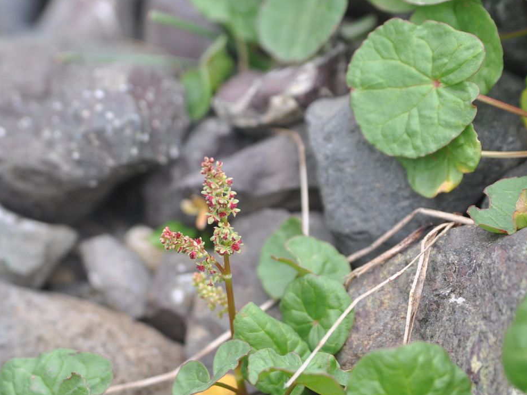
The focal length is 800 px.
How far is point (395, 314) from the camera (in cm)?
19.5
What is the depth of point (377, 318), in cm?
19.6
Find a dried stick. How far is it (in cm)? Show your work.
Position in the image: (351, 309)
Opposite edges: (285, 382), (443, 234)
Span in pixels = √((443 - 285)² + (382 - 234)²) = 216 px
True span ≈ 5.2 cm
Depth = focal length · true span / span in pixels = 800 · 5.2 / 216 = 19.3 cm
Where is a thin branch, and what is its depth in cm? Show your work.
Position in the image: (175, 370)
Opposite edges: (103, 394), (277, 301)
Span in pixels = √((277 - 103)² + (394 - 301)²) = 197 px
True span ≈ 5.4 cm
Depth = focal length · true span / span in pixels = 800 · 5.4 / 197 = 21.9 cm
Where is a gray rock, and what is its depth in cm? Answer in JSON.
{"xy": [29, 131], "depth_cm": 27.3}
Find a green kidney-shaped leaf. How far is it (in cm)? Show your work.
Position in the image: (415, 86)
Opposite edges: (378, 148), (450, 27)
Span in pixels = √((450 - 378)² + (148 - 27)²) = 141 px
True span ≈ 3.5 cm
Depth = focal length · true span / span in pixels = 800 · 3.5 / 141 = 19.9 cm
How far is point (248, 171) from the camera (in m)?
0.252
